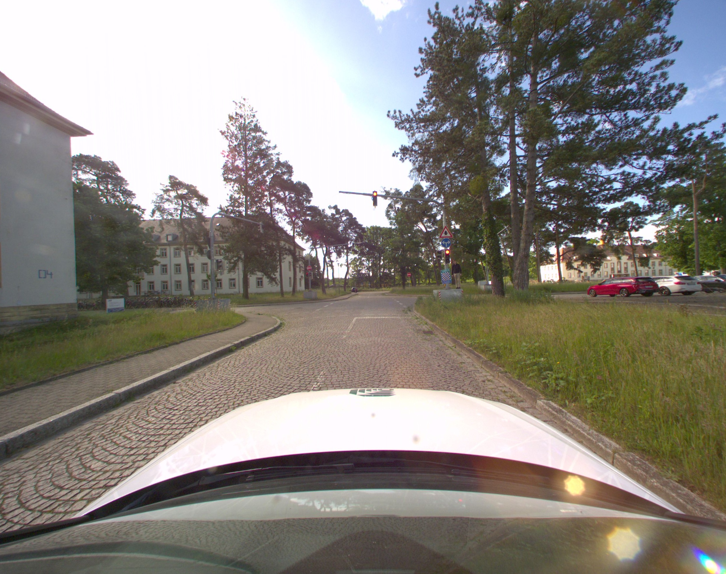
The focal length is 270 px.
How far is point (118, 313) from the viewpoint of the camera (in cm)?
1907

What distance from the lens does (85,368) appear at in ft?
17.2

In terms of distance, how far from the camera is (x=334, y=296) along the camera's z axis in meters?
40.1

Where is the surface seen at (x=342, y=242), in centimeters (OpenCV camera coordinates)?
(-371, -605, 3881)

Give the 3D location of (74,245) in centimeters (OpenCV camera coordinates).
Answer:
(-1859, -252, 1722)

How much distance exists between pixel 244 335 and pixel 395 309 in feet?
33.4

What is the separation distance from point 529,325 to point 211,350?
7185mm

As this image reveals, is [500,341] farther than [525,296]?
No

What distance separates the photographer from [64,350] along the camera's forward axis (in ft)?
20.1

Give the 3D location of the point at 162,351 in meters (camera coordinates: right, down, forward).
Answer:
(-5.09, 1.60, 6.71)

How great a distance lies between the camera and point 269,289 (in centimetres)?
5727

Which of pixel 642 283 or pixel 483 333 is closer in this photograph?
pixel 483 333

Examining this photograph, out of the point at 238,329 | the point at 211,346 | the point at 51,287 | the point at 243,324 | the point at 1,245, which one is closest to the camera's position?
the point at 211,346

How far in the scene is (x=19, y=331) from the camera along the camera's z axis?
1437 cm

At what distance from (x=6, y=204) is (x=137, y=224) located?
16748 millimetres

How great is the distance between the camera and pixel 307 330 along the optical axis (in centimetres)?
997

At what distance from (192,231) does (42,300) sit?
3701cm

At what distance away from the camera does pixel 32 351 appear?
637 cm

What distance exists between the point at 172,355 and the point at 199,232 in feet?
162

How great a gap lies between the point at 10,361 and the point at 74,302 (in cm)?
1678

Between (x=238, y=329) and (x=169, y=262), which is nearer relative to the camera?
(x=238, y=329)

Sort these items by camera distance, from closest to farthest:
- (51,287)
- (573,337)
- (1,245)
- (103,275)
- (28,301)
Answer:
(573,337), (1,245), (28,301), (51,287), (103,275)

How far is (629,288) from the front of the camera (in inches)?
743
